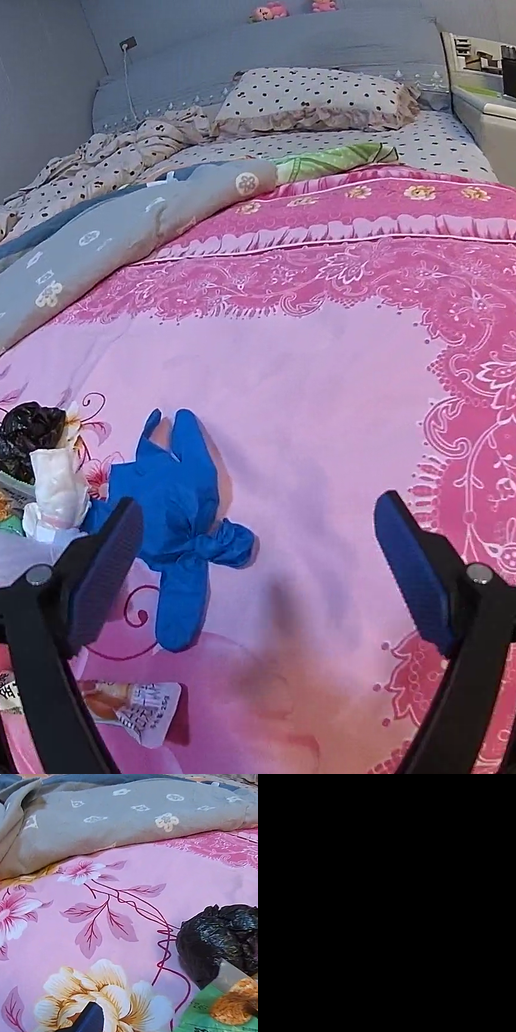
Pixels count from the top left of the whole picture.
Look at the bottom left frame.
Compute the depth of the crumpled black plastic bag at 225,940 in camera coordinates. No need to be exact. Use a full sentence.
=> Relative to the camera, the crumpled black plastic bag at 225,940 sits at a depth of 17 centimeters.
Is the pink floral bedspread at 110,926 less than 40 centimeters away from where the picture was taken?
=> yes
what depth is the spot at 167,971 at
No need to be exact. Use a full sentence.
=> The camera is separated from the spot at 167,971 by 20 centimeters.
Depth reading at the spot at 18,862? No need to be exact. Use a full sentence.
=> The photo places the spot at 18,862 at a depth of 33 centimeters.
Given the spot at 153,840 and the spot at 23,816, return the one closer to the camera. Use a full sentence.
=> For the spot at 153,840 versus the spot at 23,816, closer to the camera is the spot at 23,816.
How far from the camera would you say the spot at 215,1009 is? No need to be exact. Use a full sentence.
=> Looking through the camera, the spot at 215,1009 is about 13 centimeters away.
